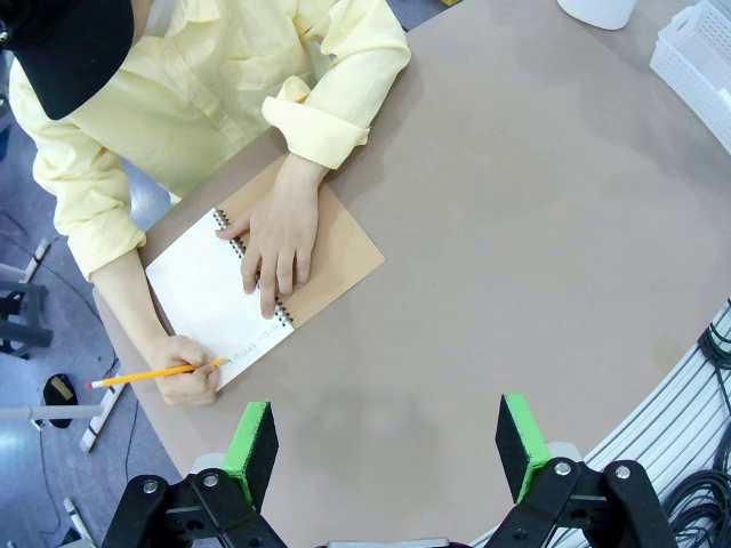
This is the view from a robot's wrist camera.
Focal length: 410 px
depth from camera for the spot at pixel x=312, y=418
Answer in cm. 47.2 cm.
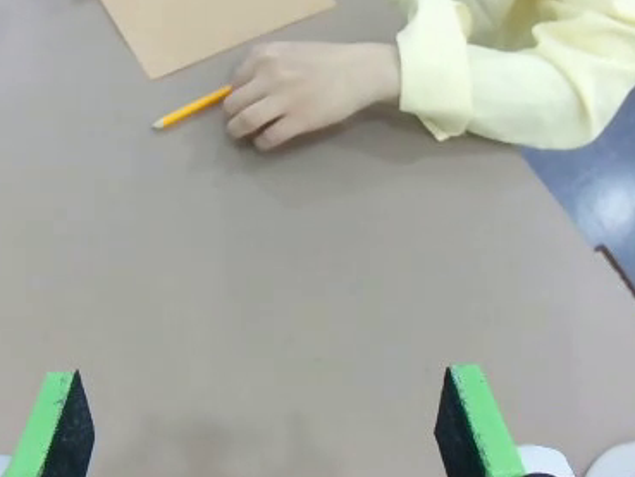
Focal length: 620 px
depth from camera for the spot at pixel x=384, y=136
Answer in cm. 54.8 cm.
